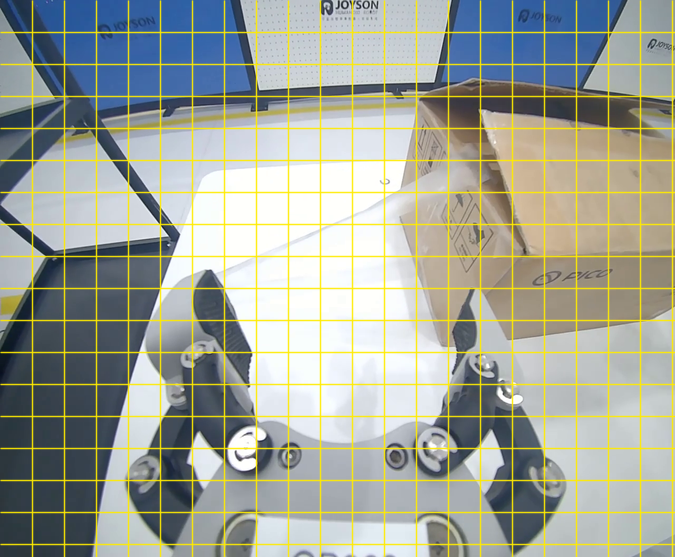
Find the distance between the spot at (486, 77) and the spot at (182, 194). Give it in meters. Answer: 2.65 metres
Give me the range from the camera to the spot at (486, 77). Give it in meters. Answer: 2.11 metres
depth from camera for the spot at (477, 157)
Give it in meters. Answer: 0.20 metres
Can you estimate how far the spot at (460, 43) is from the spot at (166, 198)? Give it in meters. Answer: 2.48 metres
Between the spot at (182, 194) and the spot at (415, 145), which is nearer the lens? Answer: the spot at (415, 145)
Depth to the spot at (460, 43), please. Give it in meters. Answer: 1.89 metres
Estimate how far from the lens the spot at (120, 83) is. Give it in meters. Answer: 1.76 metres
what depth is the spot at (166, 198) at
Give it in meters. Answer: 1.40 metres
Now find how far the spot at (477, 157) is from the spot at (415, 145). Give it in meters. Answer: 0.12 metres
